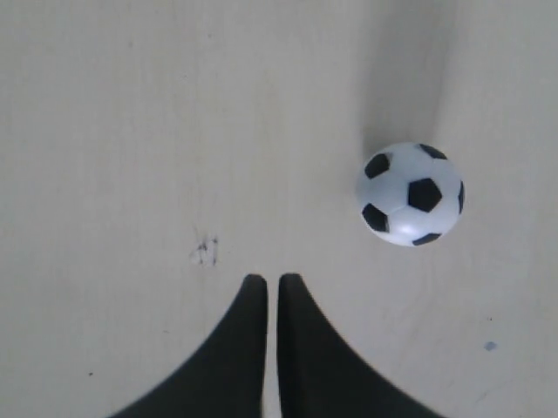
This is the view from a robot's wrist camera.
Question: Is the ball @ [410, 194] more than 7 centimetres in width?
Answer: No.

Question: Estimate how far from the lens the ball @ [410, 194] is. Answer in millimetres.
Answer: 133 millimetres.

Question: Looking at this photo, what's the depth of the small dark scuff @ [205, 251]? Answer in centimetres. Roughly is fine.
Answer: 17 centimetres.

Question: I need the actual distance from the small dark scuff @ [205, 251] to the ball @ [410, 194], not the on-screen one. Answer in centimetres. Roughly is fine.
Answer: 8 centimetres.

